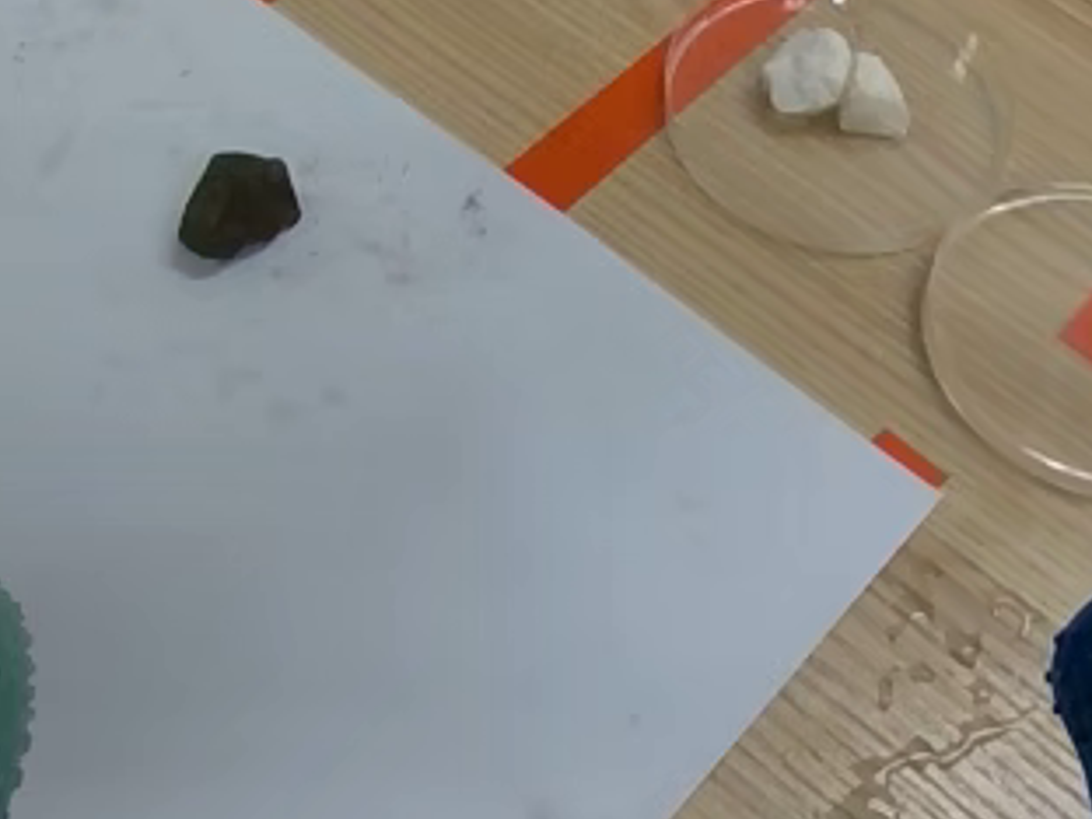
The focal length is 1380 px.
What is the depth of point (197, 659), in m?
0.283
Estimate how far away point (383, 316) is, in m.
0.321
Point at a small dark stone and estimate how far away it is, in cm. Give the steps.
Location: (246, 197)
Edge pixels: (187, 208), (299, 208)
Apparent size = 299 − 187 = 112 px
Actual size ≈ 2.5 cm
Distance from the camera = focal length × actual size ÷ apparent size = 1380 × 2.5 ÷ 112 = 30.8 cm
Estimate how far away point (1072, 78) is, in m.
0.378
